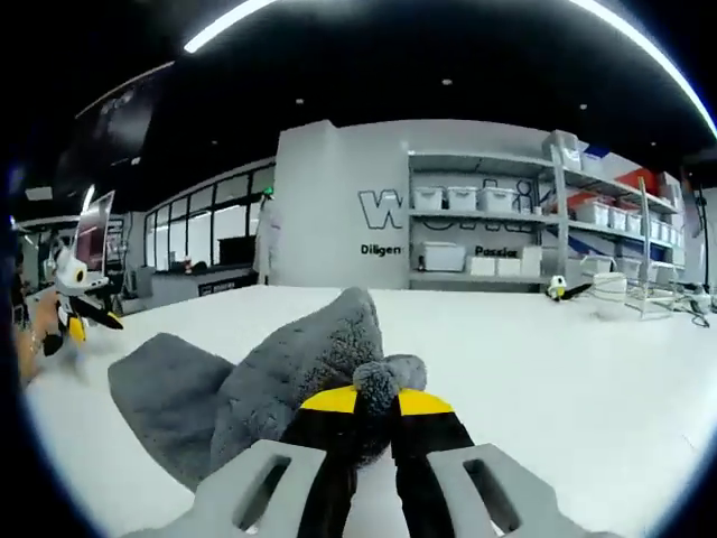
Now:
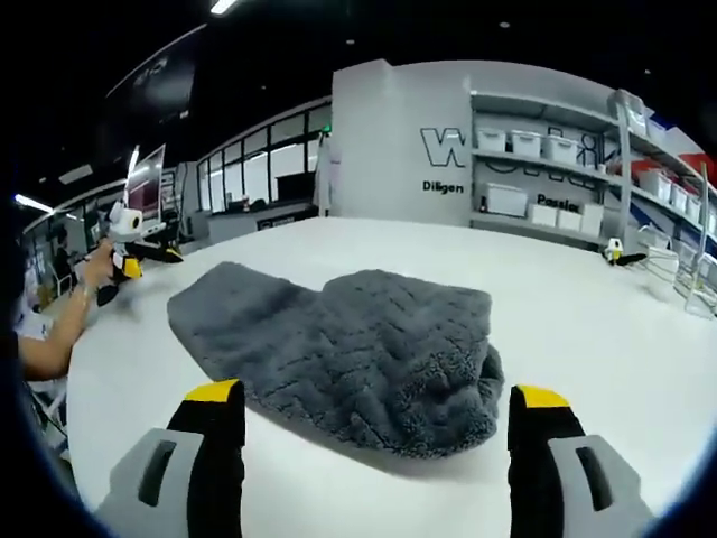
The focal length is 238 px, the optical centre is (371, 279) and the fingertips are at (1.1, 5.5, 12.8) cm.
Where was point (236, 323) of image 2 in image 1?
[175, 401]
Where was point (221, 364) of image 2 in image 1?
[161, 443]
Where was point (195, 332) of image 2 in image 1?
[136, 408]
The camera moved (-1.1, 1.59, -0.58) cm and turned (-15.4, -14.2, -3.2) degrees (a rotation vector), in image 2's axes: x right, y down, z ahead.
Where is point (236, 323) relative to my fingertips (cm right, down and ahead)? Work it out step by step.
Same point in image 1: (175, 401)
Lens distortion: too large to triangulate
Estimated depth ≈ 22.5 cm
Right of the camera ≈ -14.6 cm
Down from the camera ≈ 4.8 cm
Offset = (right, down, depth) − fingertips = (-14.6, 4.8, 22.5) − (1.1, 5.5, 12.8) = (-15.7, -0.7, 9.7) cm
Would closing now pinch that exact spot? no
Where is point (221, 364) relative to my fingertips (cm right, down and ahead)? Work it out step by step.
Same point in image 1: (161, 443)
Lens distortion: too large to triangulate
Estimated depth ≈ 17.9 cm
Right of the camera ≈ -14.0 cm
Down from the camera ≈ 8.0 cm
Offset = (right, down, depth) − fingertips = (-14.0, 8.0, 17.9) − (1.1, 5.5, 12.8) = (-15.1, 2.5, 5.1) cm
Would closing now pinch that exact spot? no
